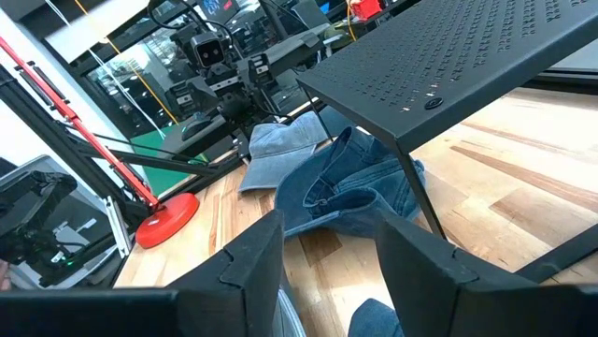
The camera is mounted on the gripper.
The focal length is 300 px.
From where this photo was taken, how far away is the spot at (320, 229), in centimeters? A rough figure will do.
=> about 39 centimeters
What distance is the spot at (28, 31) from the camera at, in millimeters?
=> about 3149 millimeters
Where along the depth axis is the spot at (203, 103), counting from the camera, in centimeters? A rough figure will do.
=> about 52 centimeters
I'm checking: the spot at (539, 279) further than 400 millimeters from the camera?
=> no
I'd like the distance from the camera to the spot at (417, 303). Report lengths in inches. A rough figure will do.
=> about 3 inches
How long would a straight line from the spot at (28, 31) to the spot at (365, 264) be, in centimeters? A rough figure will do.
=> about 439 centimeters
